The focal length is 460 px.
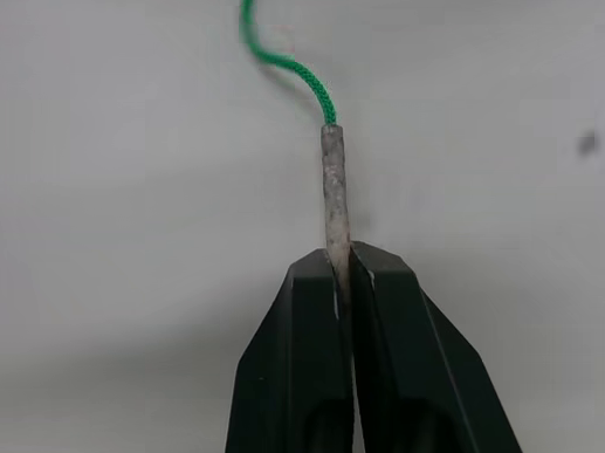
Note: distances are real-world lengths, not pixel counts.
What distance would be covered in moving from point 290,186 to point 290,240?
0.50 inches

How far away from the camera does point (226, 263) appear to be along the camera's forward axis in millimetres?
102

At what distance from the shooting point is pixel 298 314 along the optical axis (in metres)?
0.068

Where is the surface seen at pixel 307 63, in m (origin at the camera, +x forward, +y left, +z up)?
(0.110, -0.001, 0.039)

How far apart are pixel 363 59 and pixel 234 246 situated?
55 mm

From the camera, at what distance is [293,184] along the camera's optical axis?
0.351 ft

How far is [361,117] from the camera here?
0.108 metres

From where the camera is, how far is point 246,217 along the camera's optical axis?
0.344 ft

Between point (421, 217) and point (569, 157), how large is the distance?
0.141 feet

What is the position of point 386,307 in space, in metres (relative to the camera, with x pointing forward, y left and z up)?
(0.070, -0.013, -0.012)

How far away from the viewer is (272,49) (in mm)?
111

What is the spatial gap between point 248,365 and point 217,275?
0.037m

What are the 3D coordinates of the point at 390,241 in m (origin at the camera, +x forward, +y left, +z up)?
(0.102, -0.019, -0.003)

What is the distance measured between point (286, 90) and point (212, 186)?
0.097ft

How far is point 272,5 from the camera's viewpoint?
114 millimetres

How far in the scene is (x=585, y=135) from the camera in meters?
0.116

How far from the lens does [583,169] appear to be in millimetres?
113

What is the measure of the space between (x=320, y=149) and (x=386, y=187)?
18 mm
